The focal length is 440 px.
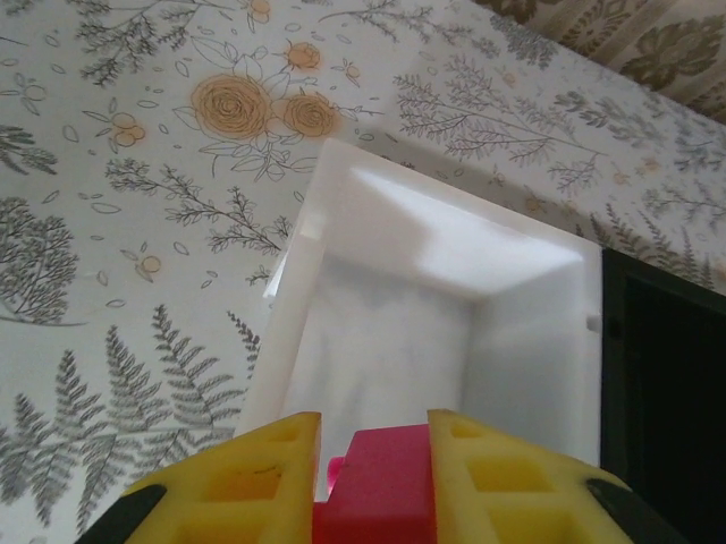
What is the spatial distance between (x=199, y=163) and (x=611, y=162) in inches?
11.11

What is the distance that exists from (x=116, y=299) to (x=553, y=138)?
284 mm

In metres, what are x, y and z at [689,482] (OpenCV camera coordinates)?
(0.147, 0.095, 0.199)

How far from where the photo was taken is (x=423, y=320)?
8.98 inches

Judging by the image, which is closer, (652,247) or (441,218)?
(441,218)

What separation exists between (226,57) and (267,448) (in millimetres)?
225

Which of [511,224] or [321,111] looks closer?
[511,224]

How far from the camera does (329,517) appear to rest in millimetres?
76

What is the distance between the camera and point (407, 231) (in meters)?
0.182

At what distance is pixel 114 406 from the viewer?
17.4cm

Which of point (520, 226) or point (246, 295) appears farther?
point (246, 295)

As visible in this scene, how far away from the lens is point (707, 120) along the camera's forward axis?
38.0cm

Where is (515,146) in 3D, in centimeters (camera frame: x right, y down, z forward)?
(9.8, -8.3, 29.0)

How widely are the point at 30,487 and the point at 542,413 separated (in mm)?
190

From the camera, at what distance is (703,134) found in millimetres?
371

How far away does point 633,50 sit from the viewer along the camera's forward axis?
34.9cm

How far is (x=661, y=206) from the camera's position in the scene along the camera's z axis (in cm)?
32.6

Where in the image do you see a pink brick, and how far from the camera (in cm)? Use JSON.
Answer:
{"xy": [383, 487], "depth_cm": 8.4}
